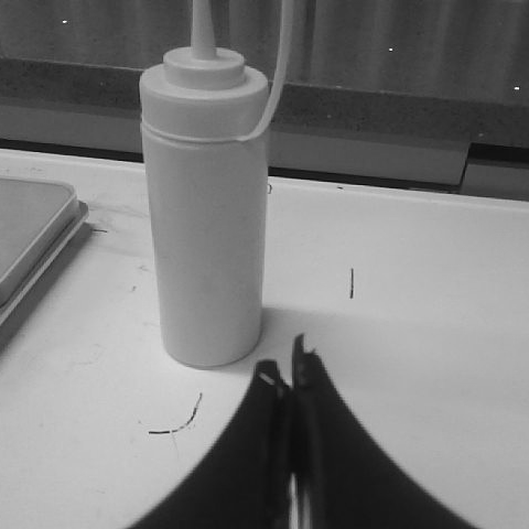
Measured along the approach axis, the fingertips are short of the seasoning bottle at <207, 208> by 15 cm.
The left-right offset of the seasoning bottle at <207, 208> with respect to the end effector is 4 cm left.
